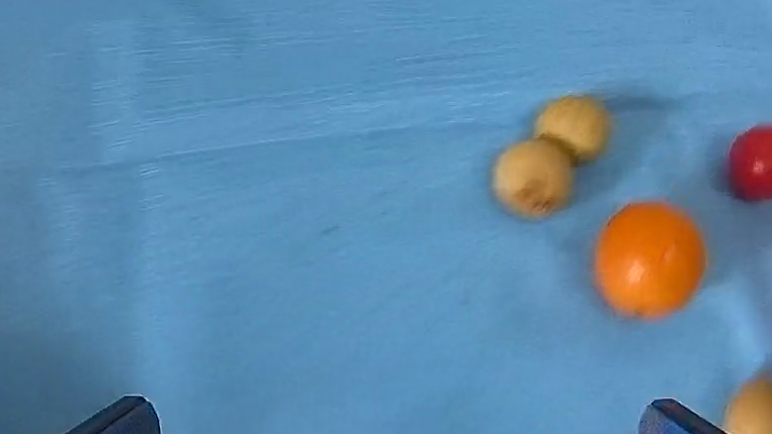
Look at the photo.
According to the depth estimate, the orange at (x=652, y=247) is 21.8 centimeters from the camera.
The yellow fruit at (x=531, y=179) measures 2.6 centimeters across.
